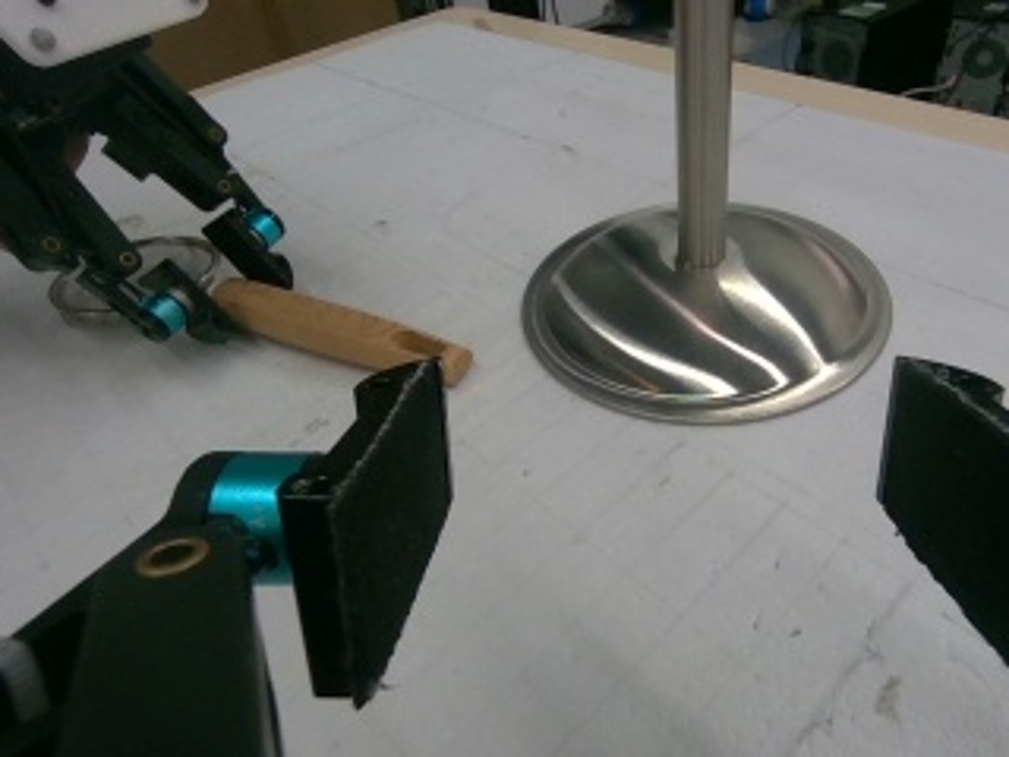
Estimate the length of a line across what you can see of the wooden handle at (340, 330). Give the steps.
Real size ≈ 2.1 cm
Opposite edges: (333, 358), (348, 306)
Size in pixels = √((348 - 333)² + (358 - 306)²) = 54 px
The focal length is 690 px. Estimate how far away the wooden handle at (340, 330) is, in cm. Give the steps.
Depth = focal length × real size / size in pixels = 690 × 2.1 / 54 = 26.8 cm
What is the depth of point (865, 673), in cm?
16.2
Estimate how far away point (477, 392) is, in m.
0.251
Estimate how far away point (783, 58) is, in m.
1.607
